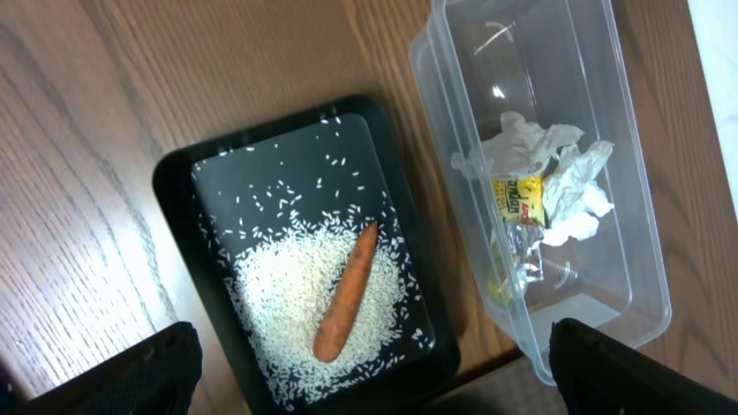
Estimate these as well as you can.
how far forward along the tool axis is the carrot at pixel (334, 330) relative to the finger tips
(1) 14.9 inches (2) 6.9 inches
(2)
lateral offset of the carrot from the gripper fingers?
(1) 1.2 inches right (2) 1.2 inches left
(2)
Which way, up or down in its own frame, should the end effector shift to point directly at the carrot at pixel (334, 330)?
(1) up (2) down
(2)
